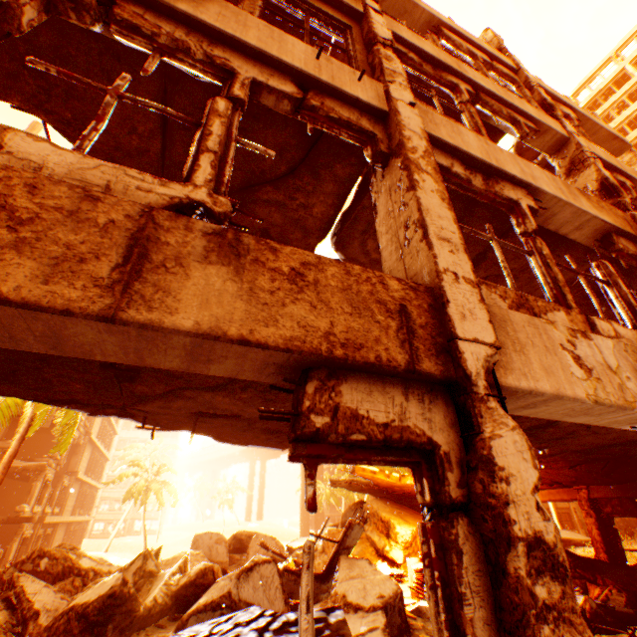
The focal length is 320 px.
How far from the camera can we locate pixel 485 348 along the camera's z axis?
200cm

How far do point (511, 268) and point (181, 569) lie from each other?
7.98 m

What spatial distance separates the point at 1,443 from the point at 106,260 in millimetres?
24470

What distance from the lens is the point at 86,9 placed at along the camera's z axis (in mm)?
2422

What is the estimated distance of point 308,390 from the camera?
5.15ft

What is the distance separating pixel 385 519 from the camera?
13.4 metres

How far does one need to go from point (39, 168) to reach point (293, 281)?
1.34 metres

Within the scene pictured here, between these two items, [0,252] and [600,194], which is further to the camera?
[600,194]

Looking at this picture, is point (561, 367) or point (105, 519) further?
point (105, 519)

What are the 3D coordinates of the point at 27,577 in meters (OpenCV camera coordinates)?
(-4.87, 4.33, 5.32)

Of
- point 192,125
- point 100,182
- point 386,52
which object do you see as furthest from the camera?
point 386,52

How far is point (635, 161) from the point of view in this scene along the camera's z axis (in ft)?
37.3

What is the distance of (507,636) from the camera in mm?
1340

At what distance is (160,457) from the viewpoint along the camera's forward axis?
152 ft

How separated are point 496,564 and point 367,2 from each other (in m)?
7.27

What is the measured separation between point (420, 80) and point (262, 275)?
6.17m

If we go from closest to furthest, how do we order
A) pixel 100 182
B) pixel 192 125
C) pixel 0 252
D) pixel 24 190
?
1. pixel 0 252
2. pixel 24 190
3. pixel 100 182
4. pixel 192 125

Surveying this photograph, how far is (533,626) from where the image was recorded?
131 cm

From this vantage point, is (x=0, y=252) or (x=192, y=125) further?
(x=192, y=125)

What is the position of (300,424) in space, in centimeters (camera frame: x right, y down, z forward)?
(-9, 50, 149)

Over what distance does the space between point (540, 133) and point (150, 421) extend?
882 cm

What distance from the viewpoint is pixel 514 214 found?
3.95 m

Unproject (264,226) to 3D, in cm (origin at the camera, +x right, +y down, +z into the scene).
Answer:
(-87, -148, 514)
